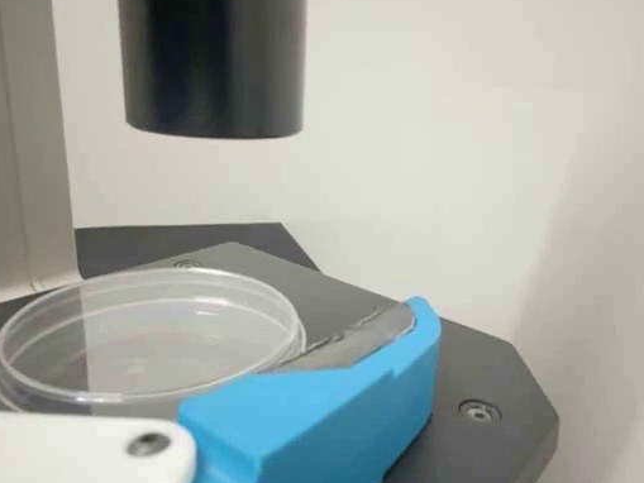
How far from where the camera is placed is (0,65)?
22.6cm

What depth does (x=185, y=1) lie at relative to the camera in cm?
11.7

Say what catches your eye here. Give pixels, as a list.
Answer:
- clear round petri dish (143, 333)

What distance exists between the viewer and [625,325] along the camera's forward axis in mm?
268

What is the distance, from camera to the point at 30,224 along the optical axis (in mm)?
249

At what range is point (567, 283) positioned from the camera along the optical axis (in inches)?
11.67

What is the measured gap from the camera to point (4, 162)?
0.777ft

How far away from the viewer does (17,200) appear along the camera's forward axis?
0.243 m

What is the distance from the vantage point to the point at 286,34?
0.418 feet
